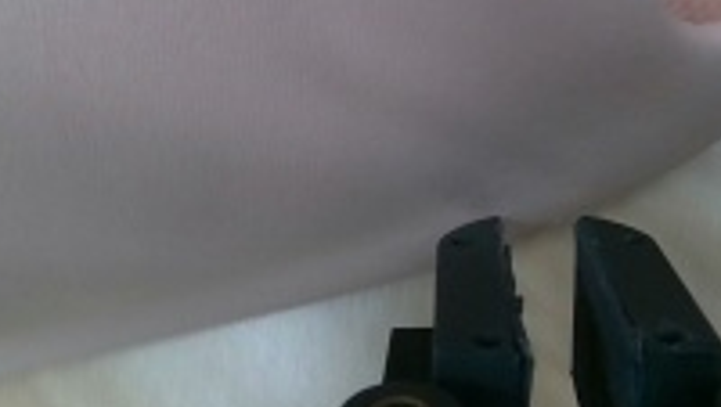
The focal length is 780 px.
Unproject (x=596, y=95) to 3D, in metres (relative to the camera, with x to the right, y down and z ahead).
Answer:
(0.031, -0.014, 0.099)

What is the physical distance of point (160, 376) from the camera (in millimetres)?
139

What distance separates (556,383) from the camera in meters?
0.117

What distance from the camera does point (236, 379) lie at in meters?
0.137

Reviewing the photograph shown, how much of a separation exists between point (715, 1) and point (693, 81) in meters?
0.011

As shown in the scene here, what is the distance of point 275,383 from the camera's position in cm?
13.5

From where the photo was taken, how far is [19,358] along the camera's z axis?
0.127 metres

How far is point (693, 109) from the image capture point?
0.104 metres

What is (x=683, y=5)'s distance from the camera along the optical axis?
101 millimetres

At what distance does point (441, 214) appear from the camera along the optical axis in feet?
0.368

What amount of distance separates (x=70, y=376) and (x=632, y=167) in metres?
0.101

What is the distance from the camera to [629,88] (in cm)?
9.8

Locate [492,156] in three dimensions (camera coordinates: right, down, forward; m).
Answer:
(0.018, -0.006, 0.106)

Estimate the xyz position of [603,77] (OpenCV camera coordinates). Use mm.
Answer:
(31, -16, 97)
